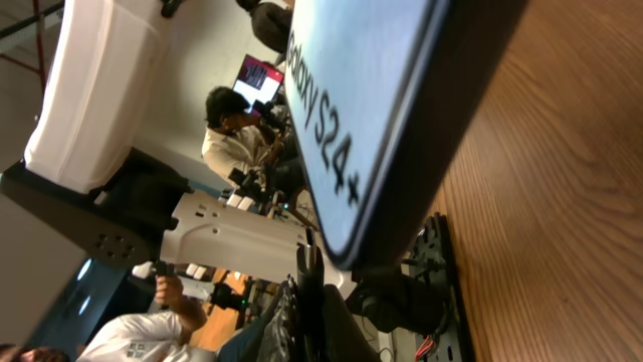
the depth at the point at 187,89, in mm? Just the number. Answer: 3543
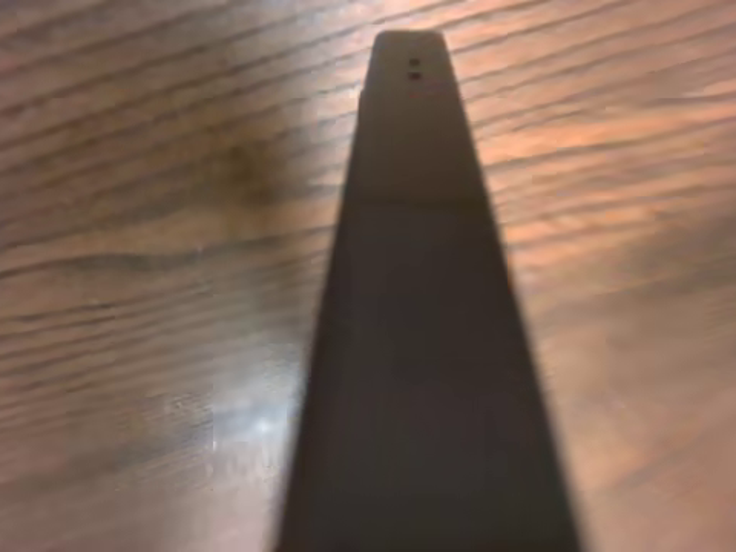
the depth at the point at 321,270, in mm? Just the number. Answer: 168
